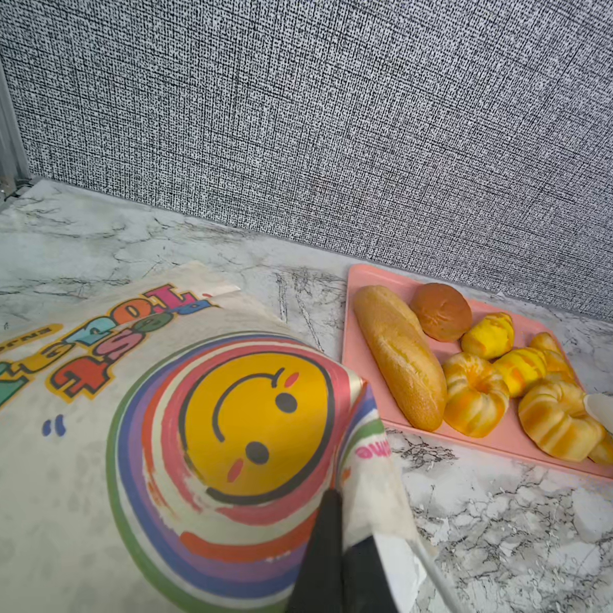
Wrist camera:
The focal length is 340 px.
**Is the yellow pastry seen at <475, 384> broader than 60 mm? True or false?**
True

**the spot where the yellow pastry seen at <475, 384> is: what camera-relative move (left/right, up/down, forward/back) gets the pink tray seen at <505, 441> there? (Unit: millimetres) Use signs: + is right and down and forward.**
(-34, -63, +7)

